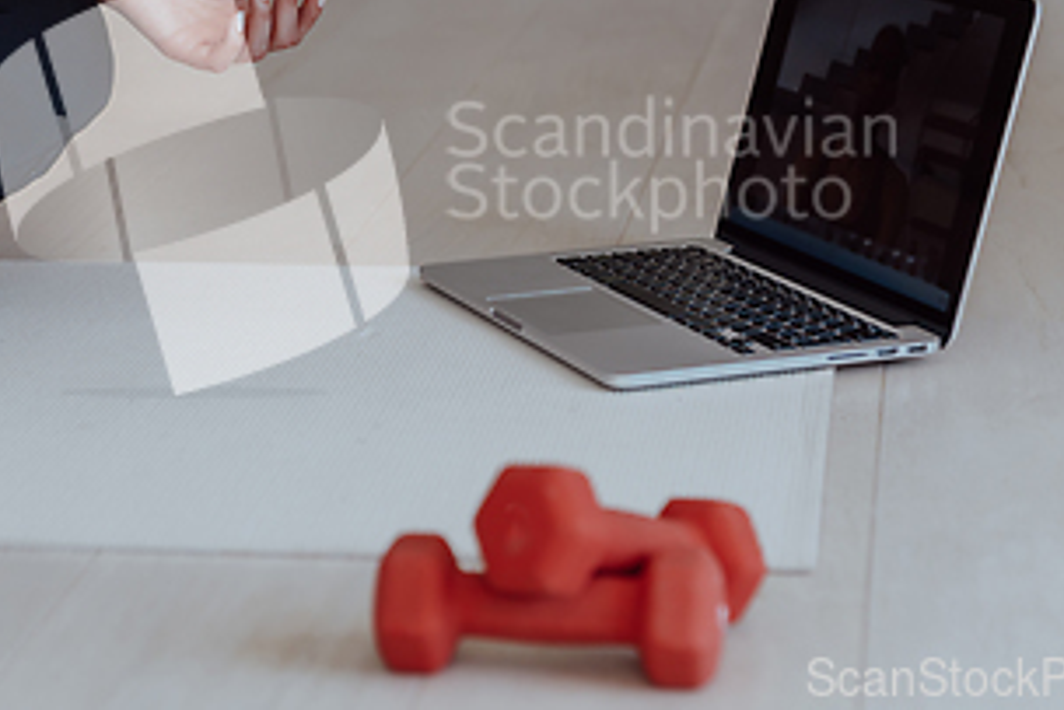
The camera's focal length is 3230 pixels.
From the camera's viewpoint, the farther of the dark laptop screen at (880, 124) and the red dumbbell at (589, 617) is the dark laptop screen.
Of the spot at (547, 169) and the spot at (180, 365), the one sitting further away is the spot at (547, 169).
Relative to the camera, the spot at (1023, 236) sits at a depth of 6 feet.
